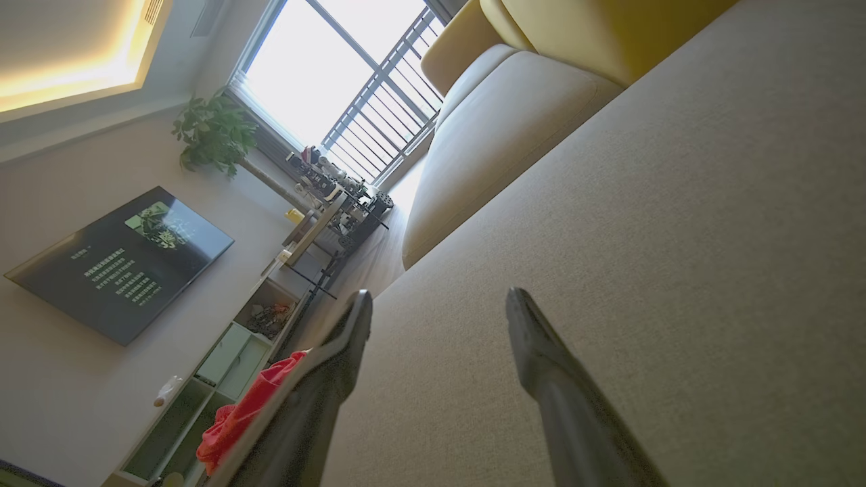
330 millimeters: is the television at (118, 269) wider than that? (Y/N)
Y
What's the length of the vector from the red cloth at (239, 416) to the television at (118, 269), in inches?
103.2
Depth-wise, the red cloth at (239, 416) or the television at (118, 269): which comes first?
red cloth
